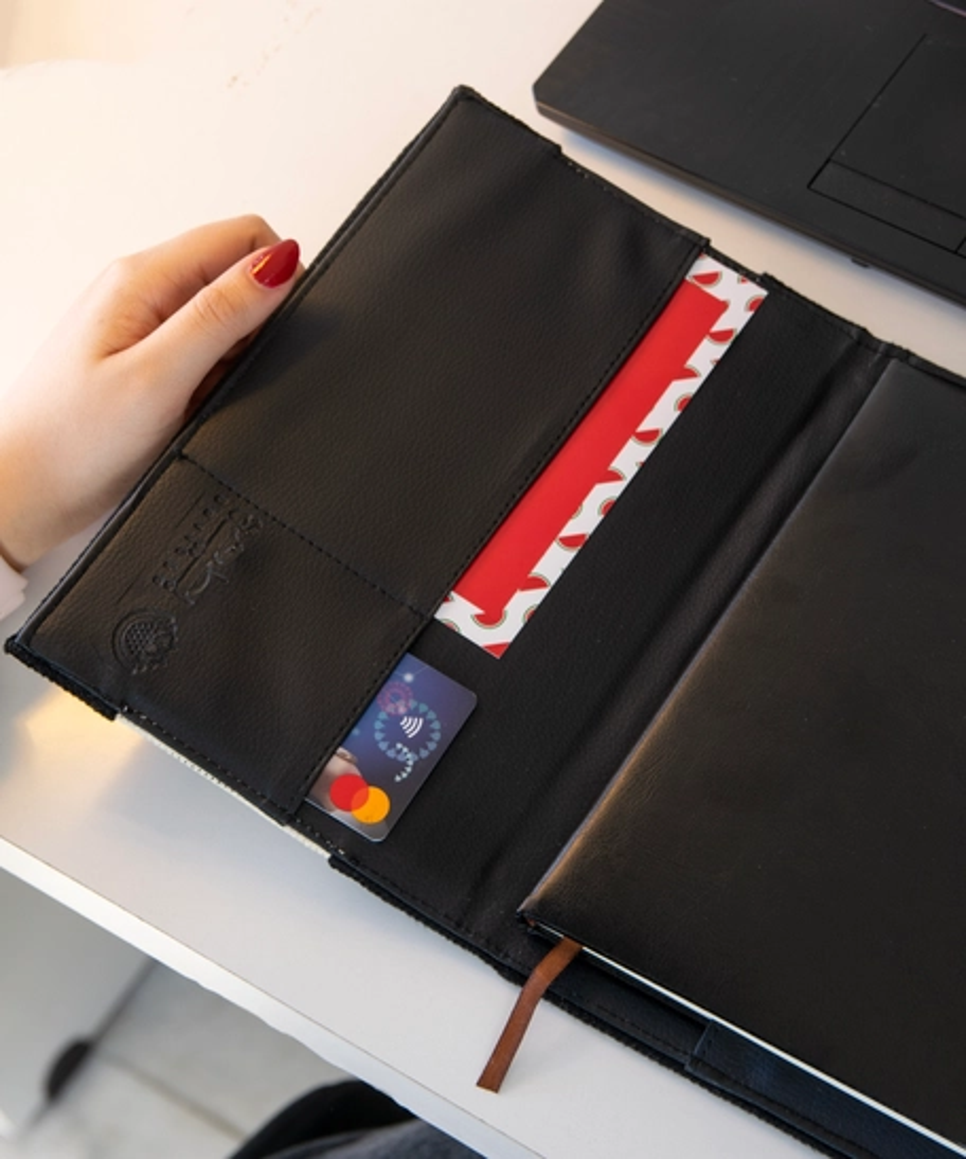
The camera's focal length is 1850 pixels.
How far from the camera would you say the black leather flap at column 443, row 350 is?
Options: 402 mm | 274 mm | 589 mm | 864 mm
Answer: 589 mm
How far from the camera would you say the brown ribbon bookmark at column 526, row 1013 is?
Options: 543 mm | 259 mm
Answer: 543 mm
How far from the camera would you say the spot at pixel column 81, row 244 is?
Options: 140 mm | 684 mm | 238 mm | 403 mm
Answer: 684 mm
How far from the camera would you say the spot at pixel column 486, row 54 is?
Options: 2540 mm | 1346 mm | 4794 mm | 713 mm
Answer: 713 mm
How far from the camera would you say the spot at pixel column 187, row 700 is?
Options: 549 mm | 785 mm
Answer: 549 mm
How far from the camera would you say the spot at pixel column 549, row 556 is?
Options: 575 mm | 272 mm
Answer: 575 mm
